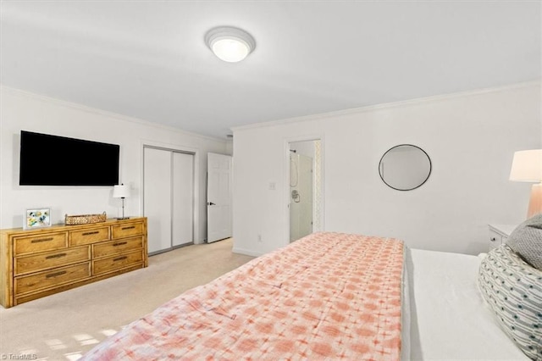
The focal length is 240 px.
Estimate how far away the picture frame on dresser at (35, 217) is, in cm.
281.6
